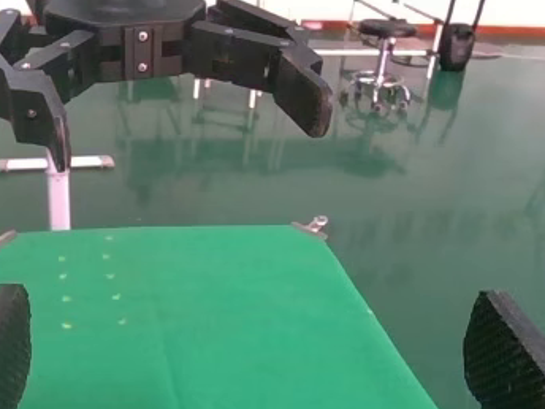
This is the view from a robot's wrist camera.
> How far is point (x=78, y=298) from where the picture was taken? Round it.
About 110 cm from the camera.
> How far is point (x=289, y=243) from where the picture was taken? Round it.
About 129 cm from the camera.
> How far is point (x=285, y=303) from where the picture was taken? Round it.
About 112 cm from the camera.
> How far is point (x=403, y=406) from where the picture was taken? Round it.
About 92 cm from the camera.
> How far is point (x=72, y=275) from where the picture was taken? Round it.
About 116 cm from the camera.
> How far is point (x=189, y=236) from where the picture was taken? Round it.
About 129 cm from the camera.
